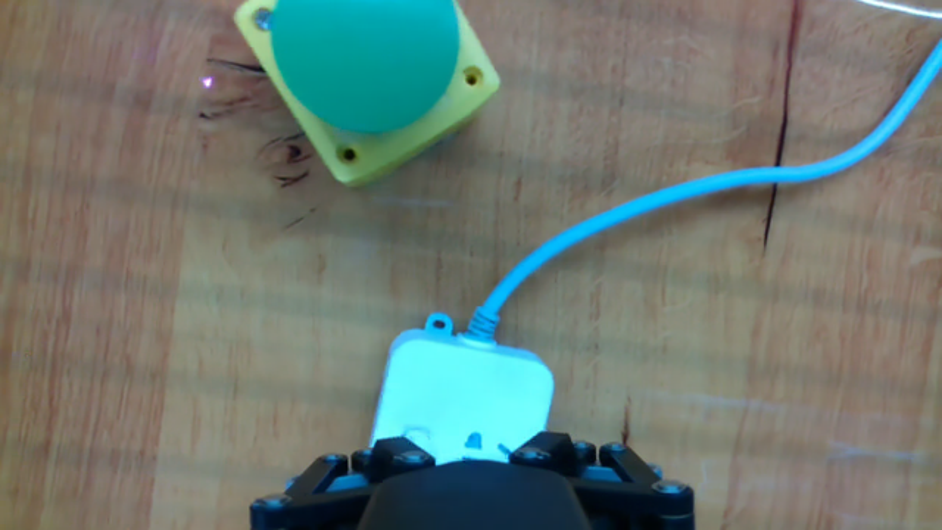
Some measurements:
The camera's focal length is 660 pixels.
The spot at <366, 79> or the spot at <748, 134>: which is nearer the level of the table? It's the spot at <748, 134>.
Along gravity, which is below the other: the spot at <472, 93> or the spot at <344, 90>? It's the spot at <472, 93>.
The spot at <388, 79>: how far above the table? Its height is 8.7 cm.
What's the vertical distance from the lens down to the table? The camera is at 31.2 cm.
